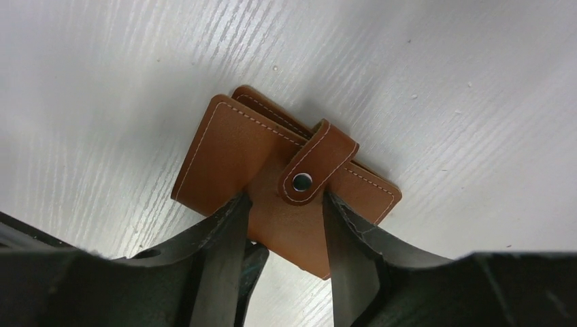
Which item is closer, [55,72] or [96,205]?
[55,72]

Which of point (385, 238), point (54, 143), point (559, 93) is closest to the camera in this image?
point (385, 238)

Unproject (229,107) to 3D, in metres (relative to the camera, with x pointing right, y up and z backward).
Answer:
(-0.026, 0.025, -0.132)

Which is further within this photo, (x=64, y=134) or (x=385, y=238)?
(x=64, y=134)

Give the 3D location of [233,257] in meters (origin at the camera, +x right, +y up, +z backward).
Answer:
(-0.019, -0.032, -0.103)

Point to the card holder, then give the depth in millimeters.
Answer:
[239, 150], 141 millimeters

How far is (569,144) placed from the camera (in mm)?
138

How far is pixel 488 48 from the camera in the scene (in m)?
0.12

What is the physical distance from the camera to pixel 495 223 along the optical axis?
0.530 feet

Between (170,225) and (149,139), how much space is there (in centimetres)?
6.0

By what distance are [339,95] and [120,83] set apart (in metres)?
0.11

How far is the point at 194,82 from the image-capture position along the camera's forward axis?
0.479ft

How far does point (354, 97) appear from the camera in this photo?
14.0 cm

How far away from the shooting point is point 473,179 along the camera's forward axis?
5.96 inches

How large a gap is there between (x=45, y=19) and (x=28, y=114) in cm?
5.8

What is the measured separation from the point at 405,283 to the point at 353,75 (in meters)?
0.11

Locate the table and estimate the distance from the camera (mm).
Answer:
(103,68), 148 mm

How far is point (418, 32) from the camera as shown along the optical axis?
0.12m

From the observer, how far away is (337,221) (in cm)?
10.4
